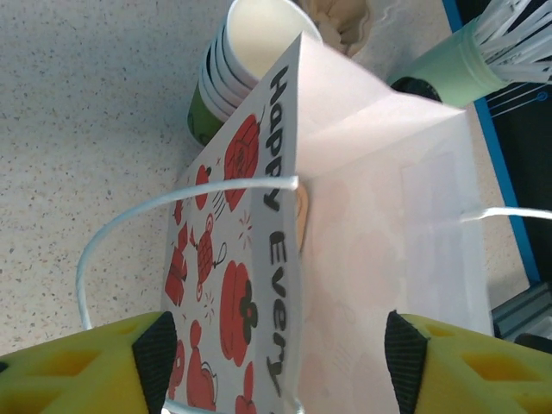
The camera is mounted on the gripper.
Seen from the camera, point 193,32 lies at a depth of 42.1 cm.
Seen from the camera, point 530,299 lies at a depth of 65.0 cm.
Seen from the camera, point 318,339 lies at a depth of 28.7 cm.
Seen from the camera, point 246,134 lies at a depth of 18.6 cm.
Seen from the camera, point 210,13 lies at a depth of 43.9 cm.
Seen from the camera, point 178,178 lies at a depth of 37.5 cm.
